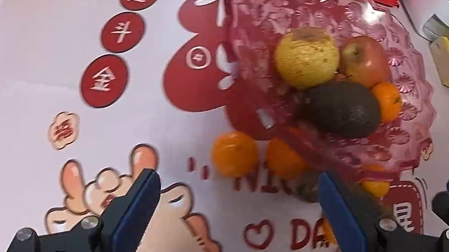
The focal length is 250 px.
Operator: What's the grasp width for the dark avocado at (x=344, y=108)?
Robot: 0.054 metres
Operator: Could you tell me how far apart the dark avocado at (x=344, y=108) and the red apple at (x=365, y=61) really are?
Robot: 0.080 metres
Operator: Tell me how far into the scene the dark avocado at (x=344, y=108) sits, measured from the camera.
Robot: 0.217 metres
